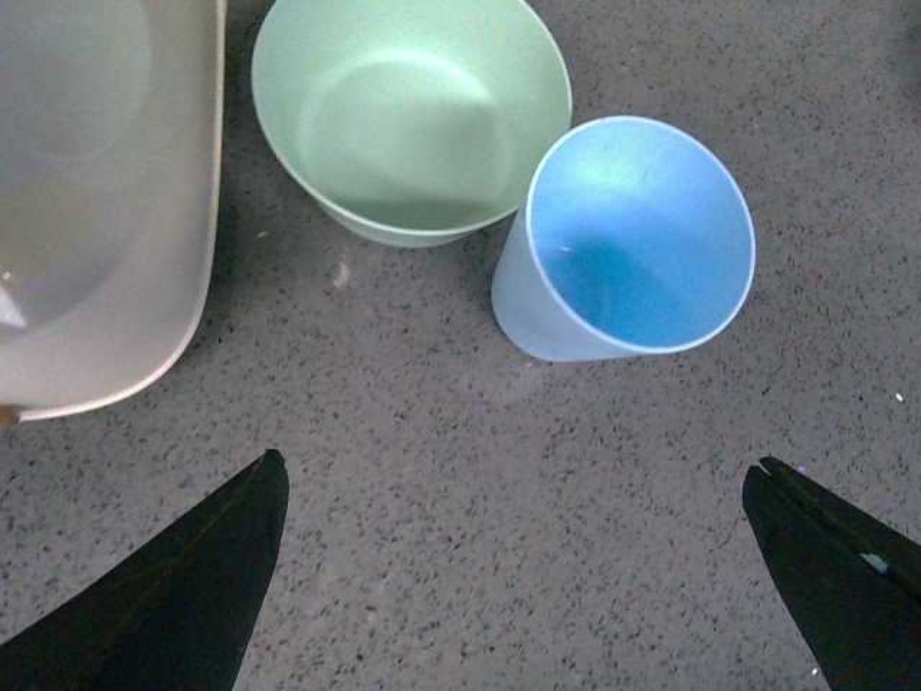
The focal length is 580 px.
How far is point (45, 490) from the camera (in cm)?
20.1
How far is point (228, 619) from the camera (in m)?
0.081
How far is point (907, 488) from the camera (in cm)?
27.1
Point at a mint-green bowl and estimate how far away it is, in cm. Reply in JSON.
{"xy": [413, 114], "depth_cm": 25.7}
